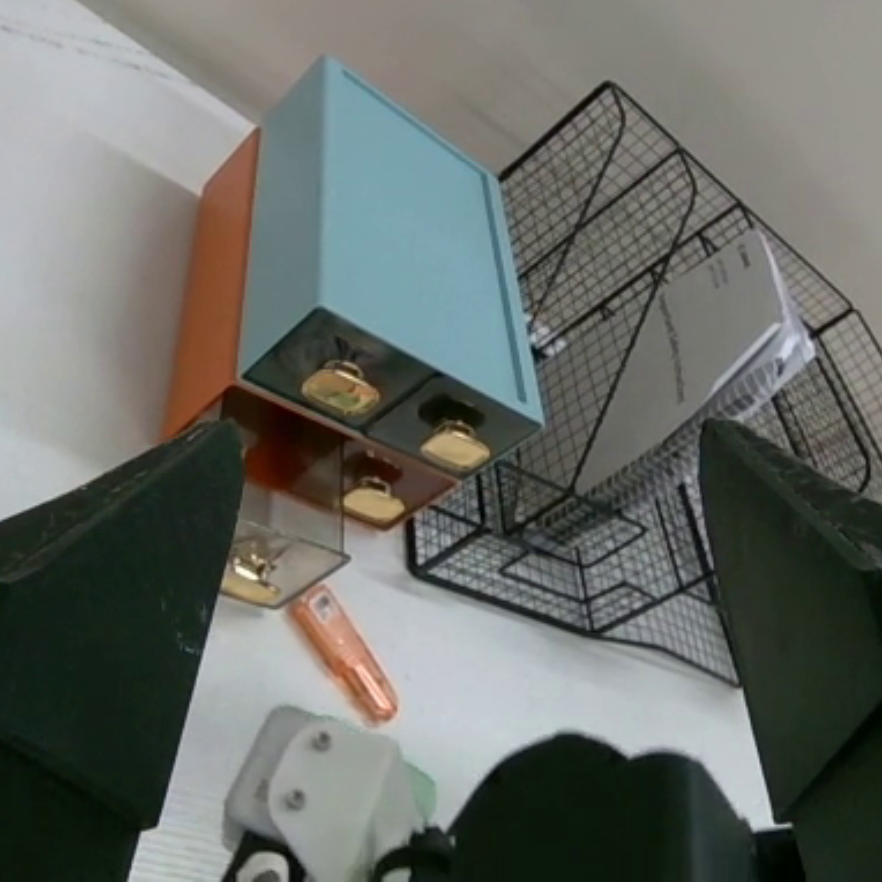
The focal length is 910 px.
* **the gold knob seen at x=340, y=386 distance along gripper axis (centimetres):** 18.9
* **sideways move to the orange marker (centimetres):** left by 9.5
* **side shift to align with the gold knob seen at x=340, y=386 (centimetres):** left by 7.3
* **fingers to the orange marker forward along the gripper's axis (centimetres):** 11.8
